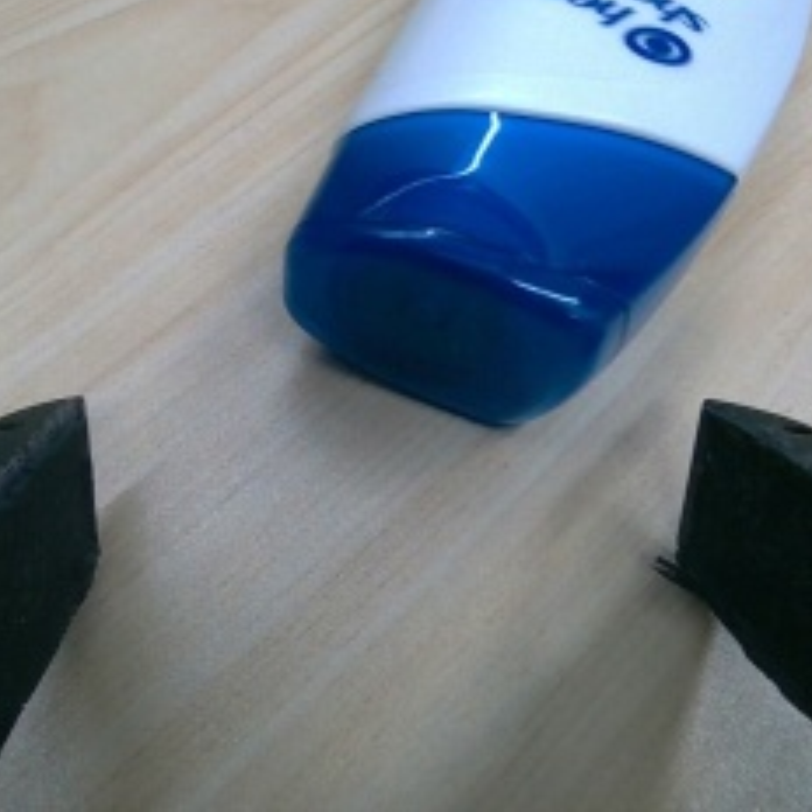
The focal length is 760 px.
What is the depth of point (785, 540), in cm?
7.5
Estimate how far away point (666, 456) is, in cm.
11.2
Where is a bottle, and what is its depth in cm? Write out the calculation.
Position in the image: (565, 110)
Endpoints: (387, 56), (699, 237)
Apparent span = √((699 − 387)² + (237 − 56)²) = 361 px
Real span ≈ 5.1 cm
Depth = focal length × real span ÷ apparent span = 760 × 5.1 ÷ 361 = 10.7 cm
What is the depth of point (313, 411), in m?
0.116
